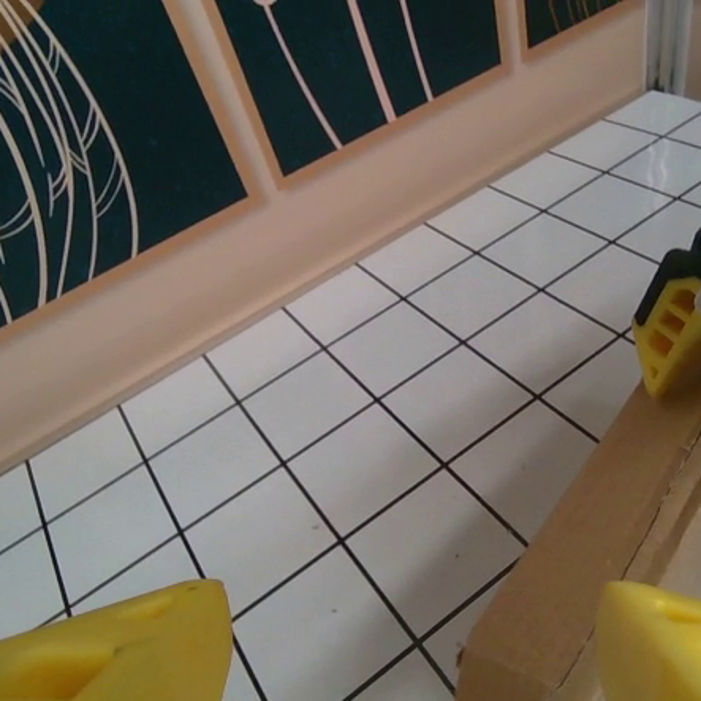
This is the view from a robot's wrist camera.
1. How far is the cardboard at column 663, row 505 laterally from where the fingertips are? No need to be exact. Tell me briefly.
Looks like 105 millimeters to the right.
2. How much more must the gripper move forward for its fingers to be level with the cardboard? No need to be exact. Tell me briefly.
About 138 millimeters.
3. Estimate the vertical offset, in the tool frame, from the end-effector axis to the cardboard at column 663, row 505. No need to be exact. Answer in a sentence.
Move the gripper 86 millimeters down.
